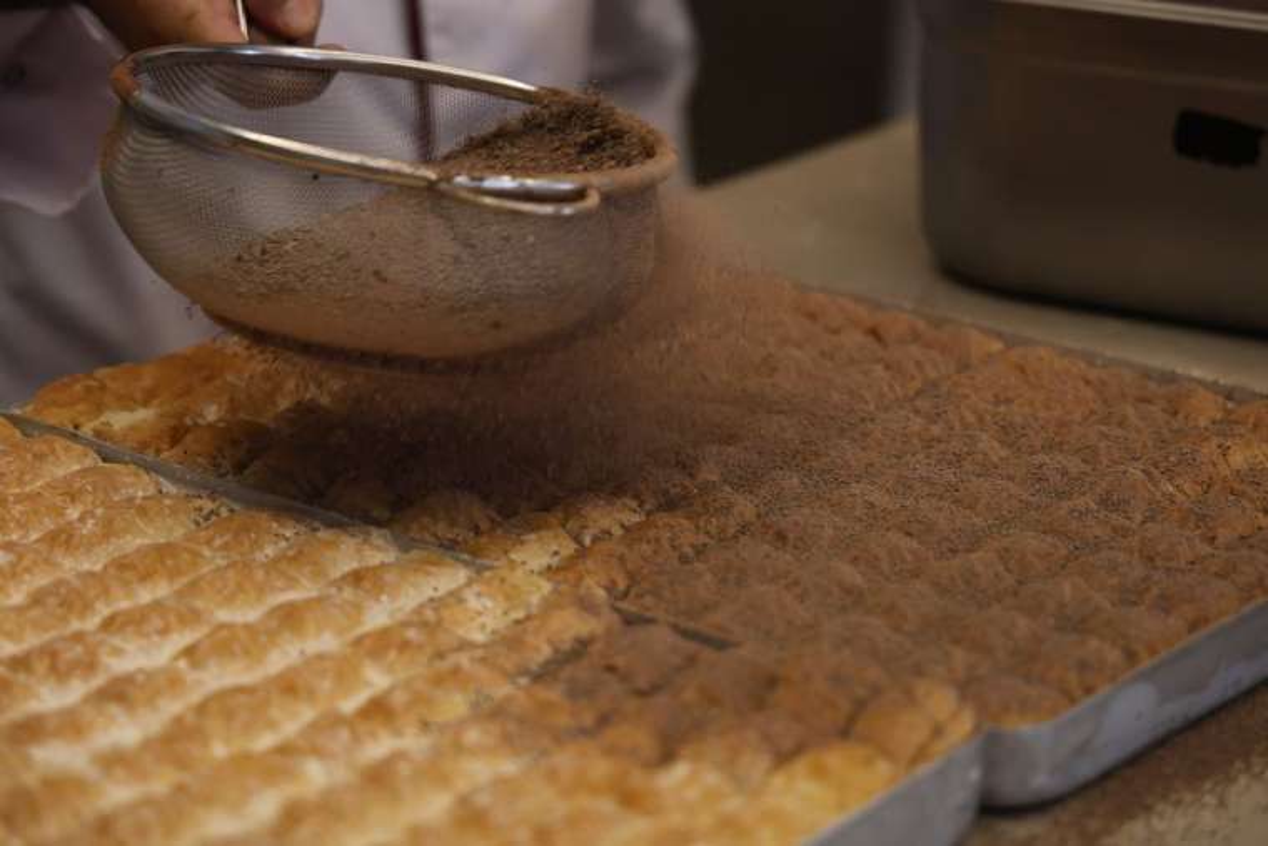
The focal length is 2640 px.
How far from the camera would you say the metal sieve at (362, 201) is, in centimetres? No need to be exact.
It's roughly 91 centimetres from the lens.

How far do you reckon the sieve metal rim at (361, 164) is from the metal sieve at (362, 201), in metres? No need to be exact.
approx 0.02 metres

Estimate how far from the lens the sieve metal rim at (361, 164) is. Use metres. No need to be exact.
About 0.89 metres.

